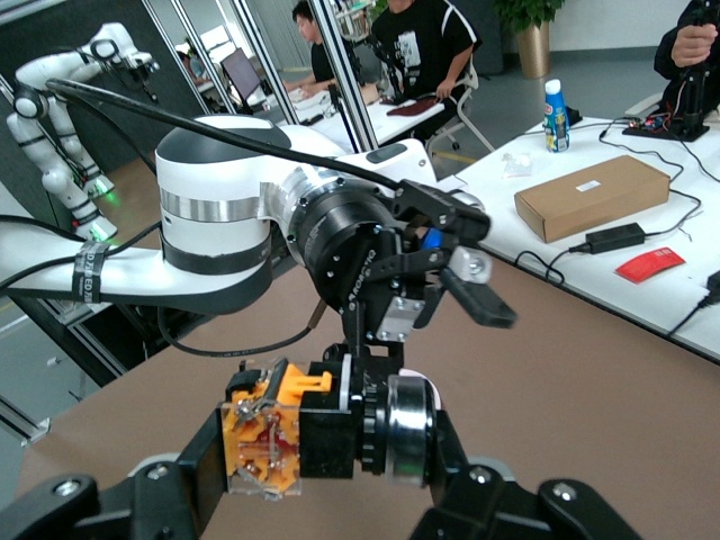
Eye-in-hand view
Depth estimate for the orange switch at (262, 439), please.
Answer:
about 135 millimetres
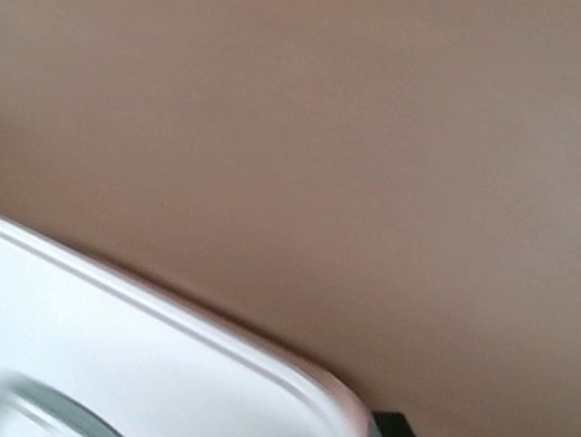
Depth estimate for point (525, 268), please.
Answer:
about 476 millimetres
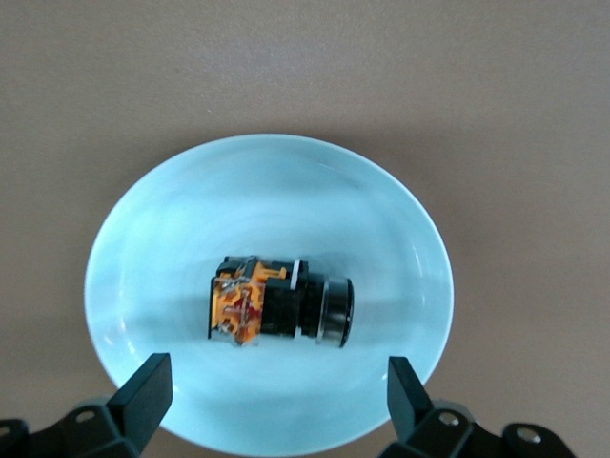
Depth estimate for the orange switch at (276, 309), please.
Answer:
about 175 millimetres
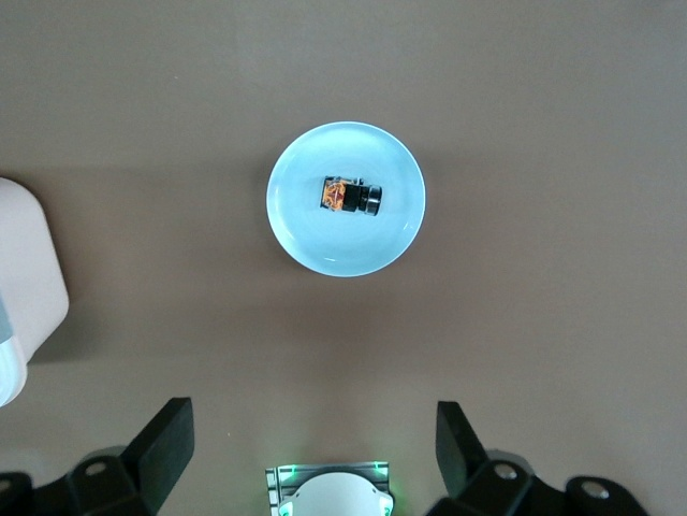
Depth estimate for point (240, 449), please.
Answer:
about 633 millimetres
